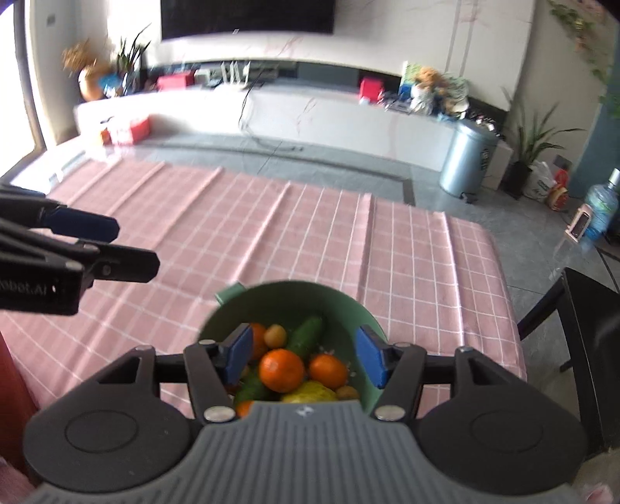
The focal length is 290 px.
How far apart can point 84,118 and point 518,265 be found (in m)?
3.274

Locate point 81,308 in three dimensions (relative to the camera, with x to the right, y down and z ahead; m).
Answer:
(-0.356, 0.074, 0.354)

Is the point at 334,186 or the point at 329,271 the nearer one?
the point at 329,271

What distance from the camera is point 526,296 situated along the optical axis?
982 millimetres

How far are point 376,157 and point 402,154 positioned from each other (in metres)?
0.160

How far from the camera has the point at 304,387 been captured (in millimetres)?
267

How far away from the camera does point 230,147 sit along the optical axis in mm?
1609

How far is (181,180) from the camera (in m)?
0.603

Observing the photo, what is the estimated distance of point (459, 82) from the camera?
1325mm

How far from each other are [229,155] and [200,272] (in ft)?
4.257

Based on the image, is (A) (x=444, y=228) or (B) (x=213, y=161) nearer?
(A) (x=444, y=228)

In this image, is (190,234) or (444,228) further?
(444,228)

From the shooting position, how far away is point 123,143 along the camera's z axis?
1.667 meters

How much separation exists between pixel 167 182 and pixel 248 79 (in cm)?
142.5

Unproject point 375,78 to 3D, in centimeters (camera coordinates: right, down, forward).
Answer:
(43.8, -115.3, 153.6)

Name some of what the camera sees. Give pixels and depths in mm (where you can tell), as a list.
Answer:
- large orange citrus fruit [282, 370]: 259 mm
- yellow fruit [309, 390]: 262 mm
- small tan round fruit [275, 335]: 297 mm
- black chair [589, 349]
- pink checked tablecloth [271, 233]: 496 mm
- round pale-green plastic bowl [345, 304]: 319 mm

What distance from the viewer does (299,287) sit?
32.7cm

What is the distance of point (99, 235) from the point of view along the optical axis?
0.567 ft
